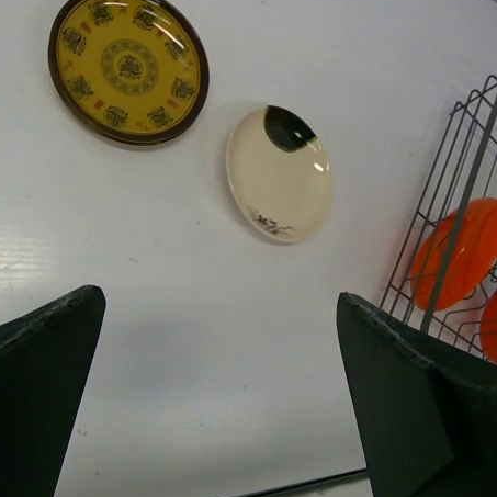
the yellow patterned plate located at (128, 64) left-right relation to gripper = left
remaining fingertip advance to the yellow patterned plate located at (128, 64) = 0.32 metres
